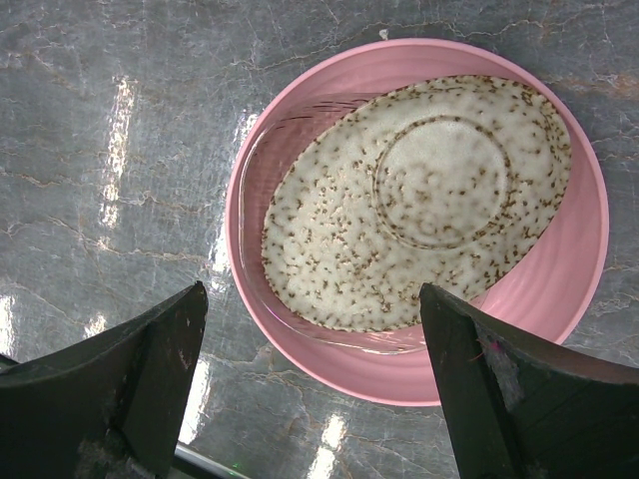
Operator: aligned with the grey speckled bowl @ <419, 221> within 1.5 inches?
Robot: no
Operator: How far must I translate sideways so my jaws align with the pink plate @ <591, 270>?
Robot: 13.7 centimetres right to line up with the pink plate @ <591, 270>.
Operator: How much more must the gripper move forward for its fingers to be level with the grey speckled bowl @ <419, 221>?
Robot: 5.9 centimetres forward.
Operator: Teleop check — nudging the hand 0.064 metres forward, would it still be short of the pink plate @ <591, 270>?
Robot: no
